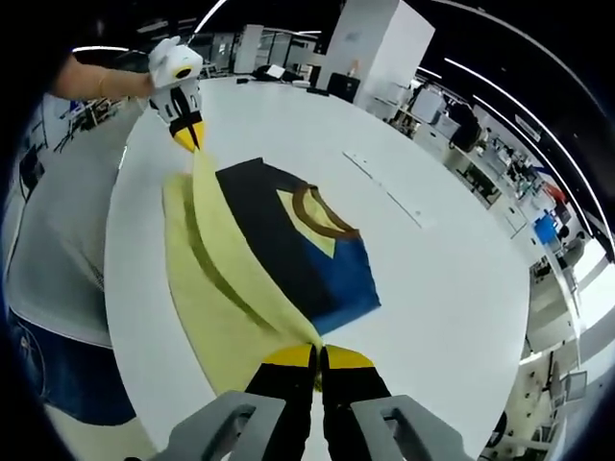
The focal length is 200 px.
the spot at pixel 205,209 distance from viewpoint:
0.245 m.
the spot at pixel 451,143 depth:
1.596 m.
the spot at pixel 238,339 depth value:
0.175 m.
